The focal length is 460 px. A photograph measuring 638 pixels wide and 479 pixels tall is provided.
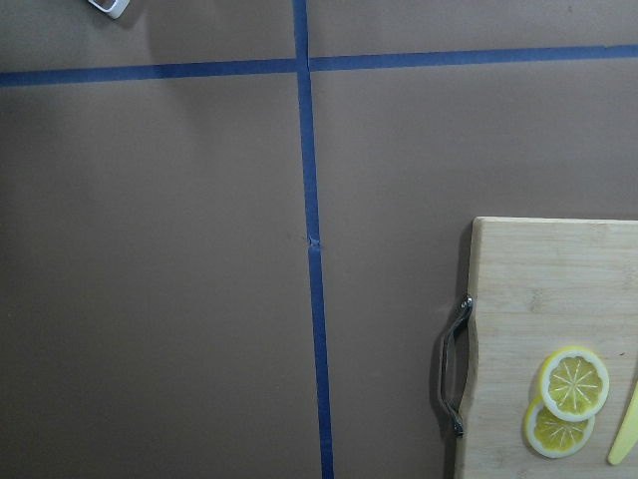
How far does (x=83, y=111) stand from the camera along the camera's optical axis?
0.347 m

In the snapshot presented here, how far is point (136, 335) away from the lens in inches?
14.55

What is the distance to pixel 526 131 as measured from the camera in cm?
36.5

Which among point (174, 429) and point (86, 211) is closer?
point (86, 211)

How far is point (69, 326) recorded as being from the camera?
0.366 meters

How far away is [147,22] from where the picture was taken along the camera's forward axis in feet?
1.121

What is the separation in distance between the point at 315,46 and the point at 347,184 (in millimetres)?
106

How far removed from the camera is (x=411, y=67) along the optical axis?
0.355 m

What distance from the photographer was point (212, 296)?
369 millimetres

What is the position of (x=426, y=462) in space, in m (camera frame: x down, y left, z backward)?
(0.187, -0.091, -0.394)

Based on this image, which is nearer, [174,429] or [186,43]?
[186,43]

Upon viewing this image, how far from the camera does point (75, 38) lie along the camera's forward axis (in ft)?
1.116

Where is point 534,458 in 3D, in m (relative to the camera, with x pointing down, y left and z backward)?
(0.180, -0.179, -0.385)

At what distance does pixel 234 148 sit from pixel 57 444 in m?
0.281

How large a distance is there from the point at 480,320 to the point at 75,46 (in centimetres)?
37.2

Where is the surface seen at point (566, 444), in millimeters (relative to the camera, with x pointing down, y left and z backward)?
(166, -203, -380)

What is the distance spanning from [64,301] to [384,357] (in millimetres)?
259

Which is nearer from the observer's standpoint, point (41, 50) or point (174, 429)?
point (41, 50)

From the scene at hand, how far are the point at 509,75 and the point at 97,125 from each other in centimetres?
31.8

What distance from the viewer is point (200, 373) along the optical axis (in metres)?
0.376

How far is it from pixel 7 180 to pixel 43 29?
0.115 m
